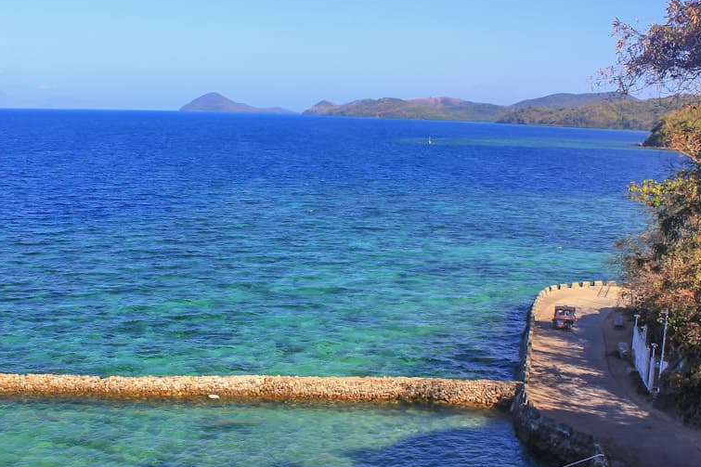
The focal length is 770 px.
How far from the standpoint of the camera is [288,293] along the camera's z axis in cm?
5270

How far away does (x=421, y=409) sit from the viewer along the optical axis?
33.7 m

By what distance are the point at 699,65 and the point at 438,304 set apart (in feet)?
96.1

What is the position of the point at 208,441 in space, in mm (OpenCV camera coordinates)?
(-5635, 8245, 29849)

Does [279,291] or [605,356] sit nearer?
[605,356]

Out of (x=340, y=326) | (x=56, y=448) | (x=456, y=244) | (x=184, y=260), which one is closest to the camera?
(x=56, y=448)

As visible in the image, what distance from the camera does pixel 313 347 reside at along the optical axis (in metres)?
41.4

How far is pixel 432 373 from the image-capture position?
124 ft

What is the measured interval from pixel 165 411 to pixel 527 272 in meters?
37.1

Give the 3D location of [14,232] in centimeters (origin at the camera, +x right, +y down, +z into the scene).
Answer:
(-3121, -8, 7001)

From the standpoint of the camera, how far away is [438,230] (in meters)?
80.4

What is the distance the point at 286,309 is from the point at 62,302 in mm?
14485

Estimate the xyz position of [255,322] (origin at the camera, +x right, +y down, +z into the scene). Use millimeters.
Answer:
(-5729, 5389, 45882)

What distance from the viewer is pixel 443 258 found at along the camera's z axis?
216ft

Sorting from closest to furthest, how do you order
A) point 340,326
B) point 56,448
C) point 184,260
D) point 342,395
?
point 56,448
point 342,395
point 340,326
point 184,260

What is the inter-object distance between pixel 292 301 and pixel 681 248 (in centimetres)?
2503

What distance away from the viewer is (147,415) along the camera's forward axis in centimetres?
3240

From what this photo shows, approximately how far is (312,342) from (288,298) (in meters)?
9.54

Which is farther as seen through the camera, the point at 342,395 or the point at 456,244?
the point at 456,244

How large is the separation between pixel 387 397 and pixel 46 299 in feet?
85.9

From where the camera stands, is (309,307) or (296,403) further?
(309,307)

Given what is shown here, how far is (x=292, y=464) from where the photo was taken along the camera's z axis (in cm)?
2792

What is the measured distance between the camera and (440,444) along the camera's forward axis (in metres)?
30.1
